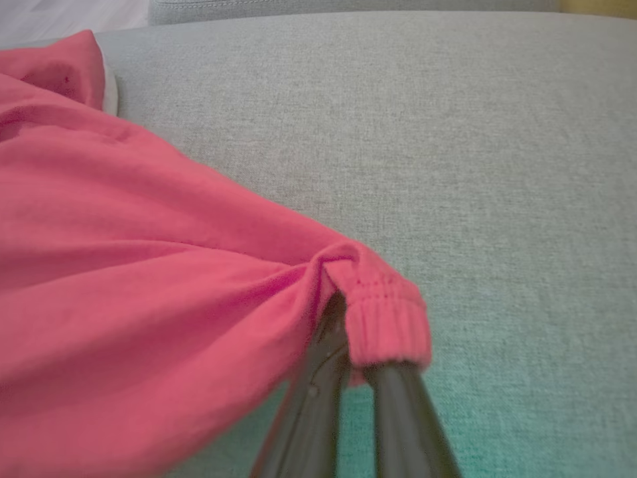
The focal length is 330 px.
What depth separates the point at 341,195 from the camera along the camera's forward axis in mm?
163

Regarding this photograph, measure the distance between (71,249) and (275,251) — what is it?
7.3cm

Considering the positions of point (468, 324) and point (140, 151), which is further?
point (140, 151)

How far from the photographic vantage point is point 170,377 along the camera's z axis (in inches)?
4.11

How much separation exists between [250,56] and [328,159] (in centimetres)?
12.1

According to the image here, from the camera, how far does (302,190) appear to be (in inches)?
6.57

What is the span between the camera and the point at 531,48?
0.227m

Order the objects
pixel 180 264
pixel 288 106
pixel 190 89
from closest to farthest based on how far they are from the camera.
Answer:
pixel 180 264, pixel 288 106, pixel 190 89

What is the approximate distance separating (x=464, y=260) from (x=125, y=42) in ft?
1.018

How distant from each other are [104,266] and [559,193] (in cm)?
20.2

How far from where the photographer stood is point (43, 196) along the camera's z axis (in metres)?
0.136

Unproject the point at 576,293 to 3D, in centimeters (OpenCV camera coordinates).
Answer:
(10.9, 2.2, 12.5)

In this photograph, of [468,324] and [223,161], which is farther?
[223,161]

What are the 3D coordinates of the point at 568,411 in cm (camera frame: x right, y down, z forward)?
(9.1, 6.3, 10.4)

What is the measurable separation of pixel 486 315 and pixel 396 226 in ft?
0.181

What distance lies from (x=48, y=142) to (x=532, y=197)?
0.723 feet

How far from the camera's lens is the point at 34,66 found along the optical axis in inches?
7.63

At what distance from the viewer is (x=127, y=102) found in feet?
0.737

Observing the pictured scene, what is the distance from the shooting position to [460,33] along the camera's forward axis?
24.9cm

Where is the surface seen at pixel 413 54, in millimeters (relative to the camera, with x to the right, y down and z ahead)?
(66, -127, 229)

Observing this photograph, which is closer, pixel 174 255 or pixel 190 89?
pixel 174 255

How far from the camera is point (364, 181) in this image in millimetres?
166

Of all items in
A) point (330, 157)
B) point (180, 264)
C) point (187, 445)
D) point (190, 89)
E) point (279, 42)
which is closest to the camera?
point (187, 445)
